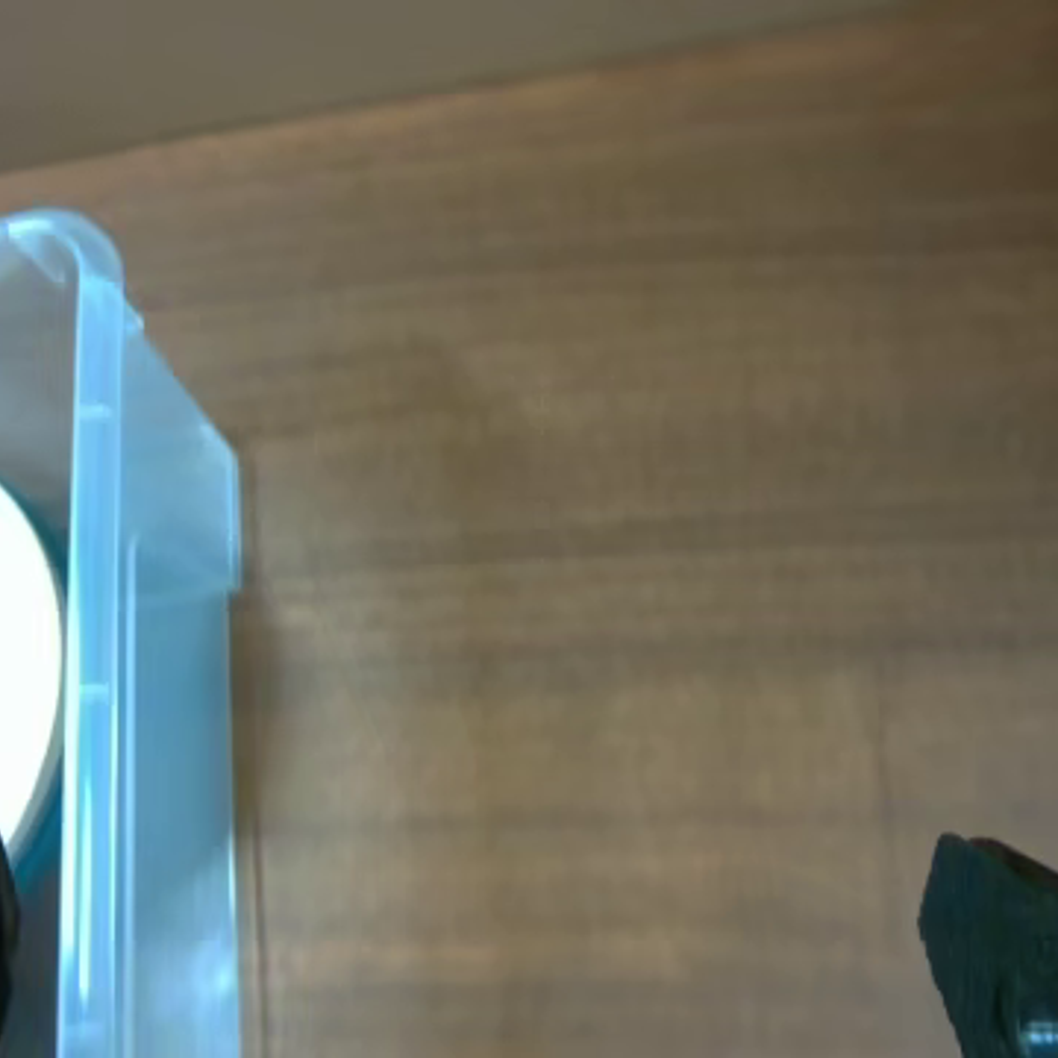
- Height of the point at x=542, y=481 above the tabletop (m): 0.000
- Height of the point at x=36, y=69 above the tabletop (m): 0.053
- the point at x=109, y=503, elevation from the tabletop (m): 0.131
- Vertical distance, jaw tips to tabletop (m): 0.257
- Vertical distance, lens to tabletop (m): 0.357
